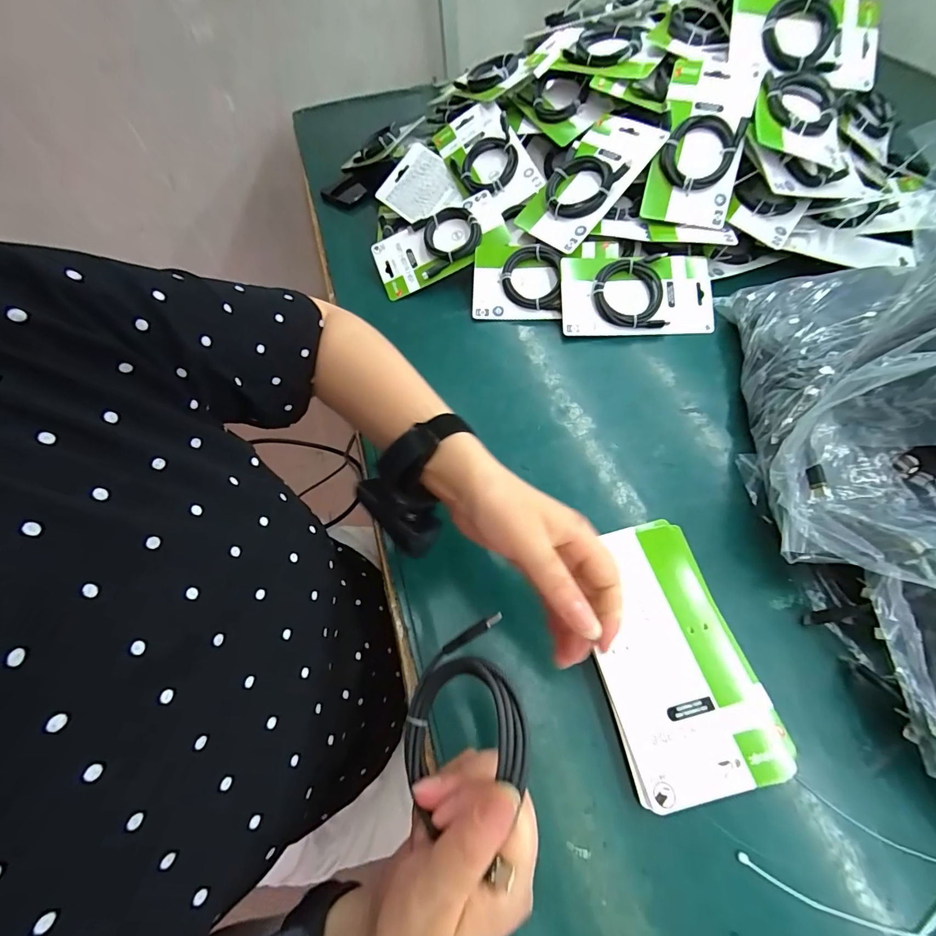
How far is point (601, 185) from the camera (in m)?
0.514
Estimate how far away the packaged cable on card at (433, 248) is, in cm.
56.9
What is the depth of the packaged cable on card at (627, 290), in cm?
50.4
